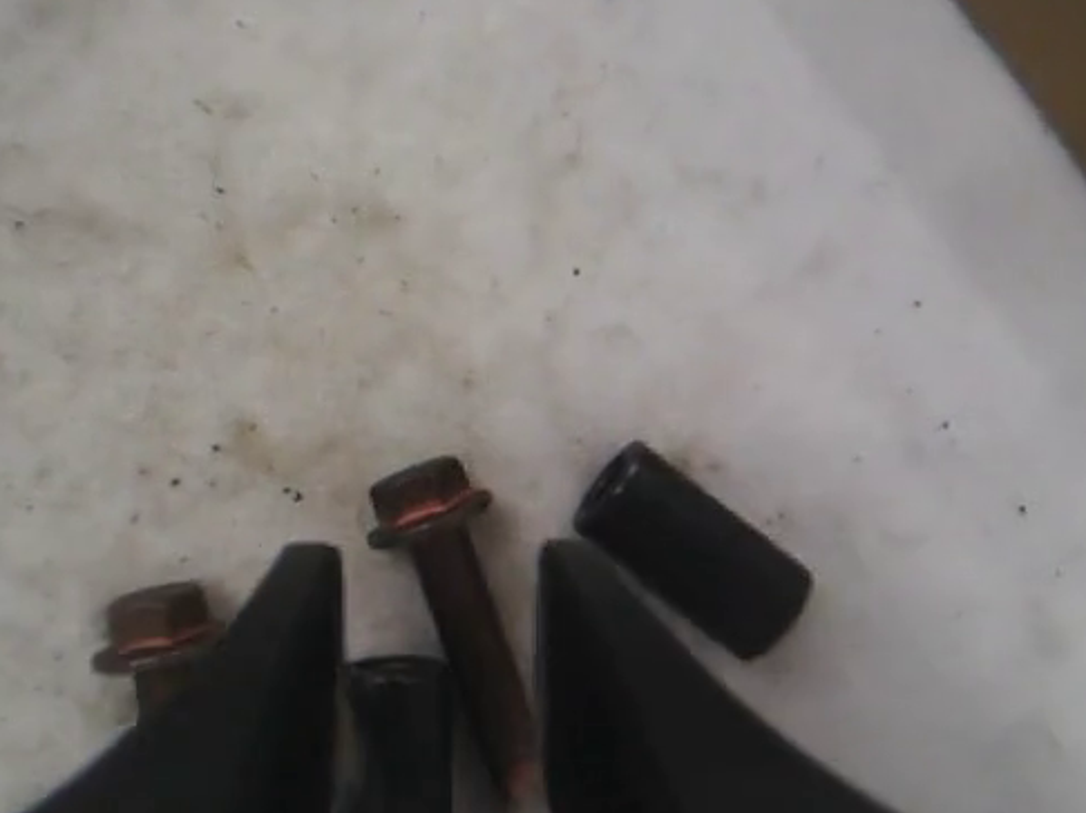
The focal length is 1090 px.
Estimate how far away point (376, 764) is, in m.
0.160
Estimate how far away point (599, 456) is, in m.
0.183
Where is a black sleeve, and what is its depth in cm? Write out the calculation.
Location: (396, 738)
Opposite edges: (349, 779), (452, 779)
Apparent size = 452 - 349 = 103 px
Real size ≈ 1.5 cm
Distance from the camera = focal length × real size / apparent size = 1090 × 1.5 / 103 = 15.9 cm
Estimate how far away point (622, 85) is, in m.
0.193
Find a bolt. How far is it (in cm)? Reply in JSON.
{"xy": [452, 581], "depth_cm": 16.8}
